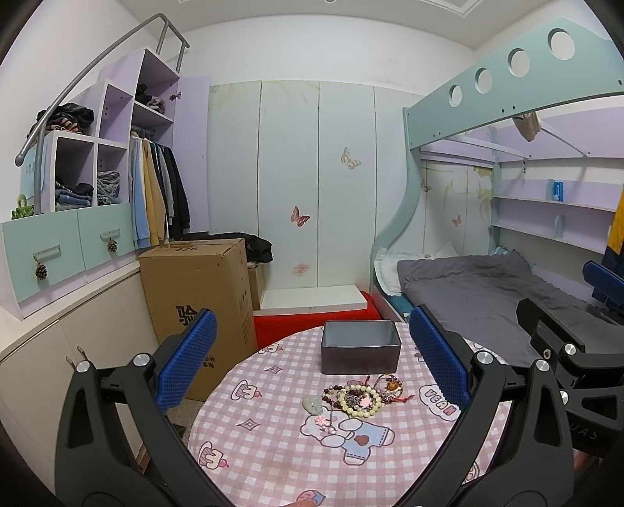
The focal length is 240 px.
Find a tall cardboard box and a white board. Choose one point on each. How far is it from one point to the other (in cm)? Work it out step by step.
Tall cardboard box: at (185, 277), depth ≈ 86.2 cm
White board: at (347, 166), depth ≈ 154.1 cm
Offset across the image ≈ 97.4 cm
Depth offset = 154.1 - 86.2 = 67.9 cm
Distance = sqrt(offset across the image^2 + depth offset^2) = sqrt(97.4^2 + 67.9^2) = 118.7 cm
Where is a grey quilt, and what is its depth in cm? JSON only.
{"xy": [473, 295], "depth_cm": 105.7}
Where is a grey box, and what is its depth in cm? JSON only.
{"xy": [354, 347], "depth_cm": 38.2}
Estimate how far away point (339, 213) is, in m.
1.595
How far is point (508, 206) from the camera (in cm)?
147.6
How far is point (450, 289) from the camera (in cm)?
115.9
